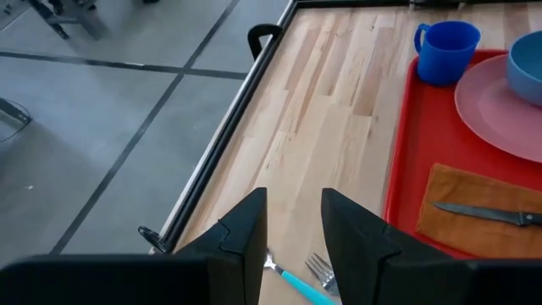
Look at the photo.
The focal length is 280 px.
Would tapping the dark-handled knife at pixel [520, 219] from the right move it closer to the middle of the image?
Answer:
yes
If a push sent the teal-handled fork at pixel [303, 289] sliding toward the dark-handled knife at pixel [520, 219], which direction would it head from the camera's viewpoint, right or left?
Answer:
right
